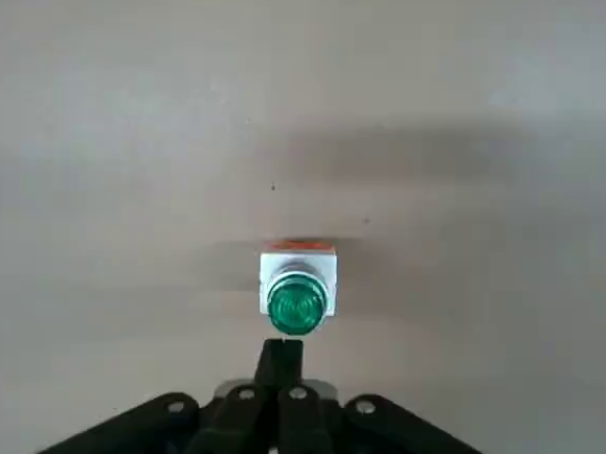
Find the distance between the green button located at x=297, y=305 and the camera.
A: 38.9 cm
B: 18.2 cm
B

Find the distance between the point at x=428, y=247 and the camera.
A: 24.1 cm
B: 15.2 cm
A

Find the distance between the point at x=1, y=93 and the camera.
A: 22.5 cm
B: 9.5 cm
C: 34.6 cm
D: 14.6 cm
A

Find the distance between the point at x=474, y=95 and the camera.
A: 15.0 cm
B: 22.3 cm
B

